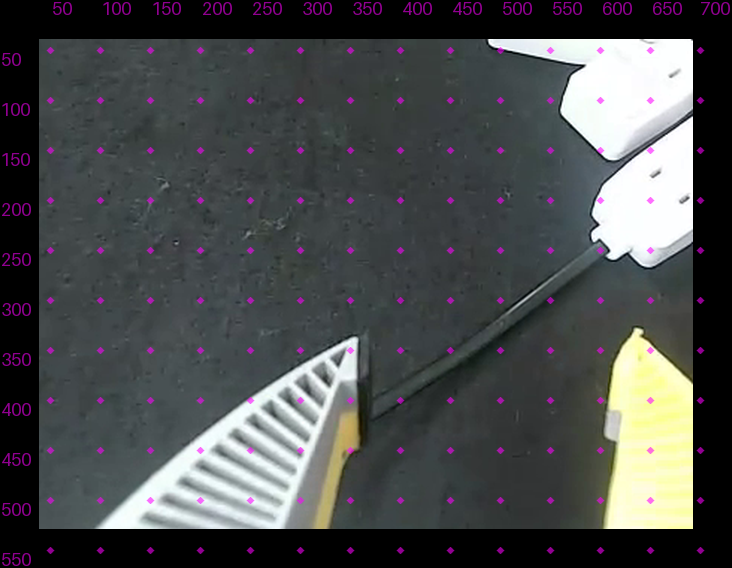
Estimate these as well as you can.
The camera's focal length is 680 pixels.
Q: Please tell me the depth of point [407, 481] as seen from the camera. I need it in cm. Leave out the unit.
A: 19.2
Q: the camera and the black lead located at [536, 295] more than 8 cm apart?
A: yes
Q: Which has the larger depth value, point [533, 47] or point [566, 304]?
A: point [533, 47]
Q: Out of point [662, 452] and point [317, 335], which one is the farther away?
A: point [317, 335]
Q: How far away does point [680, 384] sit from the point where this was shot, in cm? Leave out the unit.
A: 10.5
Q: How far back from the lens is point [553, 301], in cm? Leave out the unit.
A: 20.9
